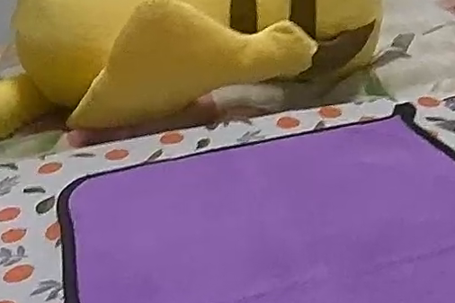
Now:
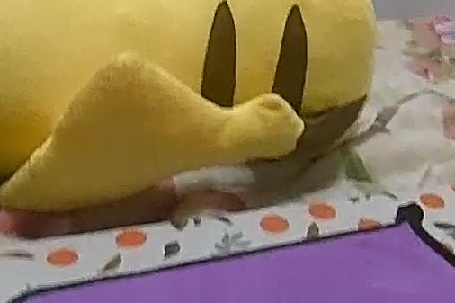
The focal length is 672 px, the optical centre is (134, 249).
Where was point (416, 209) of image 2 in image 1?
[410, 106]
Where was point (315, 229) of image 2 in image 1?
[321, 124]
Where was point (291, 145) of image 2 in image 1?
[307, 63]
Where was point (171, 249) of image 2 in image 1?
[202, 143]
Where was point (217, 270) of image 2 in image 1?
[237, 154]
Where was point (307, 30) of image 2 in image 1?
out of view
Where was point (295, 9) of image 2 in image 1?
out of view
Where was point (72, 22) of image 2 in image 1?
out of view
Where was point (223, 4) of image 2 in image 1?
out of view
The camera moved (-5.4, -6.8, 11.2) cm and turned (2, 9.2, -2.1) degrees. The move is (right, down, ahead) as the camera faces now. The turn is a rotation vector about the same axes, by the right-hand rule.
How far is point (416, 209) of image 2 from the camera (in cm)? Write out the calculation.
Same point in image 1: (410, 106)
Lens distortion: too large to triangulate
Depth by eye ≈ 47.2 cm
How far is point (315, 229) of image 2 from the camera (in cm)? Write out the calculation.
Same point in image 1: (321, 124)
Lens distortion: too large to triangulate
Depth by eye ≈ 46.2 cm
